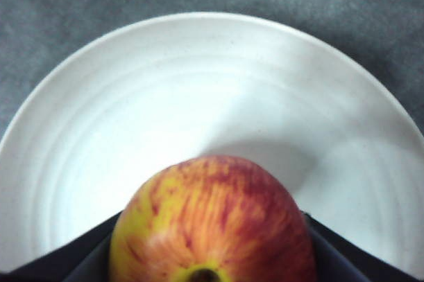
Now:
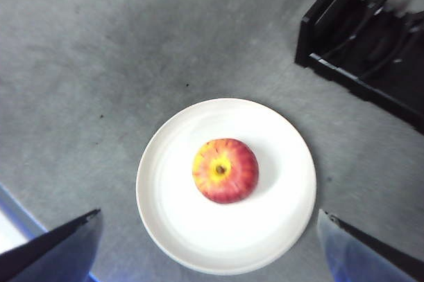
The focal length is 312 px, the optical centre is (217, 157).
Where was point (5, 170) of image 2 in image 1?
out of view
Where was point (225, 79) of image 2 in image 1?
out of view
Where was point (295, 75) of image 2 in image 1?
out of view
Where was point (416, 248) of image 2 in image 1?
out of view
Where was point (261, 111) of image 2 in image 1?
[309, 54]
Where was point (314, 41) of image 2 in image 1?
out of view
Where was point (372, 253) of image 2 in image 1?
on the gripper
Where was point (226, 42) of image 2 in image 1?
out of view
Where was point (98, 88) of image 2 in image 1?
out of view
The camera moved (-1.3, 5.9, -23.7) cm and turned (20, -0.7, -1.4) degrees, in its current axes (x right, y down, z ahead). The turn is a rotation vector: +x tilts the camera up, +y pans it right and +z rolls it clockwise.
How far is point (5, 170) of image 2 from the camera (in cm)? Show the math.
In image 1: out of view, so can't triangulate
Depth by eye ~ 41.7 cm
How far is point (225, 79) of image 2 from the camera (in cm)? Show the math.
In image 1: out of view, so can't triangulate
Depth by eye ~ 41.4 cm
